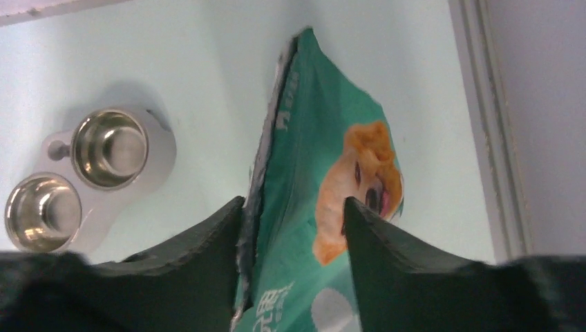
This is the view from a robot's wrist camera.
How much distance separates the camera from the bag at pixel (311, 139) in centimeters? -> It's 16.5 cm away.
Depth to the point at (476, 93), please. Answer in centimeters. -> Looks like 47.5 cm.
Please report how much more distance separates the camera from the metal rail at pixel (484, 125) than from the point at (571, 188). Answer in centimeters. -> The gap is 7.7 cm.
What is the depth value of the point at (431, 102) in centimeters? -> Looks like 47.1 cm.
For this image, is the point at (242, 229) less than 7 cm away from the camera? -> No.
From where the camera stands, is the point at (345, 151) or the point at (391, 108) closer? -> The closer one is the point at (345, 151).
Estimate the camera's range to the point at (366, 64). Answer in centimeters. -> I'd estimate 48.5 cm.
